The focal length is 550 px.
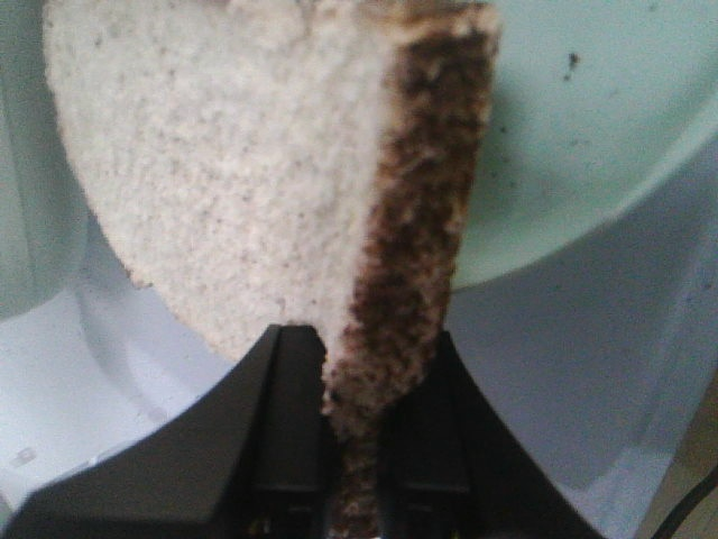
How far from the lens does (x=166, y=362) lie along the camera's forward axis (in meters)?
0.25

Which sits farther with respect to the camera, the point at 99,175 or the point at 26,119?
the point at 26,119

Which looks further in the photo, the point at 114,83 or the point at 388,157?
the point at 114,83

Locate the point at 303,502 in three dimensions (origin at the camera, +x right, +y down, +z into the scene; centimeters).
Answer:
(-0.8, 3.5, 7.4)

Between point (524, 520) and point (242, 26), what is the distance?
0.09 m

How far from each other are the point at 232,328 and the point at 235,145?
1.82 inches

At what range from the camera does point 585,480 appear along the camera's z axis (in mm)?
128

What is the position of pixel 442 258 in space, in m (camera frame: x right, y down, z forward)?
(0.012, 0.002, 0.077)

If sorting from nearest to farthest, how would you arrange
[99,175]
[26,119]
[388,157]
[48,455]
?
[388,157] → [99,175] → [26,119] → [48,455]

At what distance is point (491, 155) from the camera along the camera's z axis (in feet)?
0.37

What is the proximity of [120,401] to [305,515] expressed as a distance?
0.26 metres

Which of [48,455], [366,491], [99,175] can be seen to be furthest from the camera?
[48,455]

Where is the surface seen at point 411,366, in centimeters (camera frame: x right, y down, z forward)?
(0.8, 1.9, 8.4)

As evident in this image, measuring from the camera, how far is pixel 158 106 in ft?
0.41

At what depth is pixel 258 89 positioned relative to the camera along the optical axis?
101 mm

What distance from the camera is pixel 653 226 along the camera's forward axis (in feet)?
0.34

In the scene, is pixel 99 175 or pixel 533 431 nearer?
pixel 533 431

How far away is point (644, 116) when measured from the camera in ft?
0.30

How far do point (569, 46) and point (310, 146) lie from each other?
0.161ft

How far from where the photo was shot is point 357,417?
0.09 m

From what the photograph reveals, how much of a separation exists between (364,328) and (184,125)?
2.73 inches

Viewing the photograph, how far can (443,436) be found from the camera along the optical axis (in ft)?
0.27

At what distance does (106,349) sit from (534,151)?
263 millimetres
